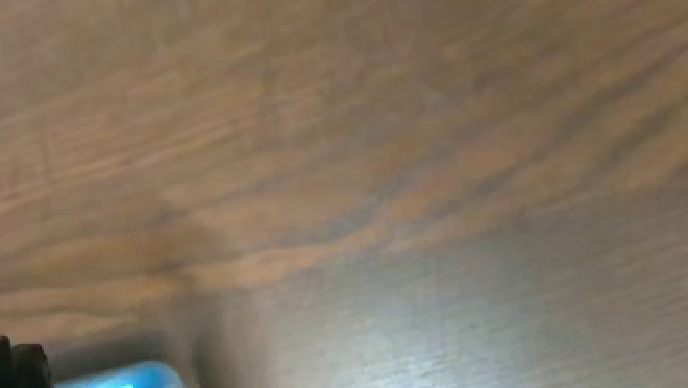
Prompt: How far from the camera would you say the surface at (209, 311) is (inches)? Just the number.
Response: 14.4

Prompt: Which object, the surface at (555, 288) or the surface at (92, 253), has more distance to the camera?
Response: surface at (92, 253)

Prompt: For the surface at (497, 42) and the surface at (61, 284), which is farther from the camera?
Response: surface at (61, 284)

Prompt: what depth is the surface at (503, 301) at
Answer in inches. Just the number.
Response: 12.5

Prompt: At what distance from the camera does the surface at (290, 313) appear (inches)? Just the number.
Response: 13.8

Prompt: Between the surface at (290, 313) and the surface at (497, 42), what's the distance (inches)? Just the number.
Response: 6.7

